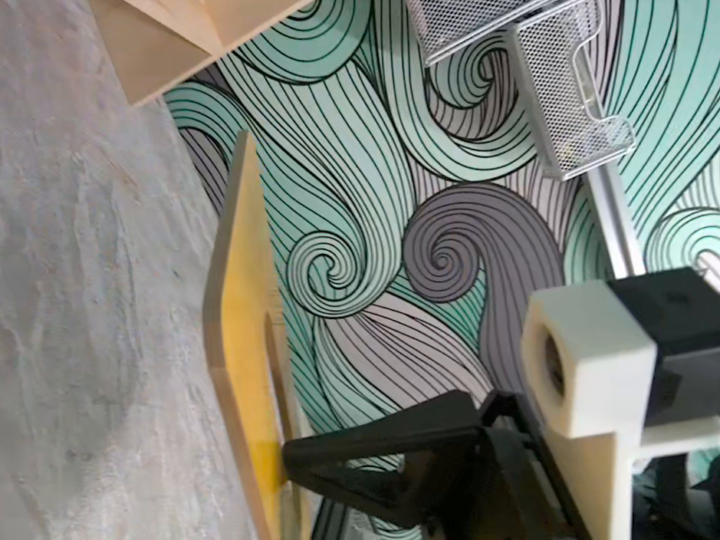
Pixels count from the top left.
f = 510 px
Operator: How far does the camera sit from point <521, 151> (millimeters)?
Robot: 616 millimeters.
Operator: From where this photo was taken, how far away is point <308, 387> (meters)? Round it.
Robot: 0.71 meters.
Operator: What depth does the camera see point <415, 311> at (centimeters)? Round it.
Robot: 67 centimeters.
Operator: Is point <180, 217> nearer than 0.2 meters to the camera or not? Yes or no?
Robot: No.
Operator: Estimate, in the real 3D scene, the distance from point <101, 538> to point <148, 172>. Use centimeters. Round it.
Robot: 31 centimeters.
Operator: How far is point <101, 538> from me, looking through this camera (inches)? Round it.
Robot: 11 inches.
